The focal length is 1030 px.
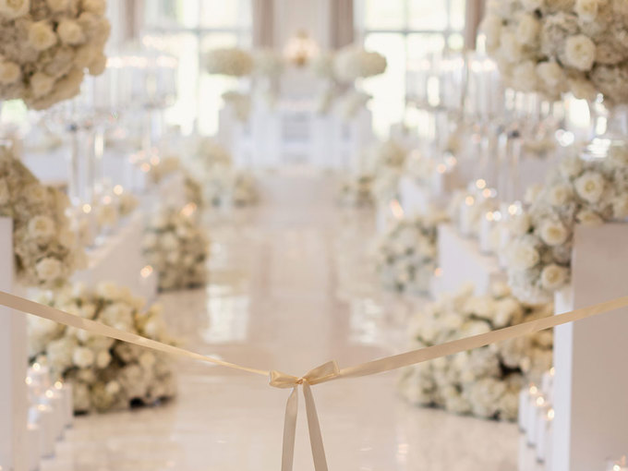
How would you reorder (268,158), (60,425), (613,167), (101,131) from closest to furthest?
(613,167) < (60,425) < (101,131) < (268,158)

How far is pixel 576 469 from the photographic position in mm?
3612

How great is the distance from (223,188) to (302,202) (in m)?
1.31

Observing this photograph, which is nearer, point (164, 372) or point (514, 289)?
point (514, 289)

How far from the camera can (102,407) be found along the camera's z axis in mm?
4708

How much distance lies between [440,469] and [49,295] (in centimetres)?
213

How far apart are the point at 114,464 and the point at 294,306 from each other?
3.34m

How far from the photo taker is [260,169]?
14712 millimetres

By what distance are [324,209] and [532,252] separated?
31.4 feet

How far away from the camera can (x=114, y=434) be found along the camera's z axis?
4371 mm

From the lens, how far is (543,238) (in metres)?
3.60

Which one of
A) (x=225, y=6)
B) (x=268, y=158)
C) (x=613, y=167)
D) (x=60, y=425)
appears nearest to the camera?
(x=613, y=167)

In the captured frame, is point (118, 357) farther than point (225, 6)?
No

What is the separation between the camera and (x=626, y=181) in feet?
11.7

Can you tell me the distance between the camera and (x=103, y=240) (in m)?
6.35

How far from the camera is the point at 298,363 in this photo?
18.4ft

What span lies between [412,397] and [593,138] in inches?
62.8

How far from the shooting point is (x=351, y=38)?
19.5m

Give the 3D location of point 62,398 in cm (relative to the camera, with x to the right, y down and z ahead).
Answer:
(-107, 69, 436)

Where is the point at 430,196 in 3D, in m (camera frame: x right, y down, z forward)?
(0.95, -0.32, 8.43)

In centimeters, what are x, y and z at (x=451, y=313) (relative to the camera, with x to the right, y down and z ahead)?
(67, 38, 506)

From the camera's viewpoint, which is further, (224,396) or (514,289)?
(224,396)

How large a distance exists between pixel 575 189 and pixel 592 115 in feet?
1.37
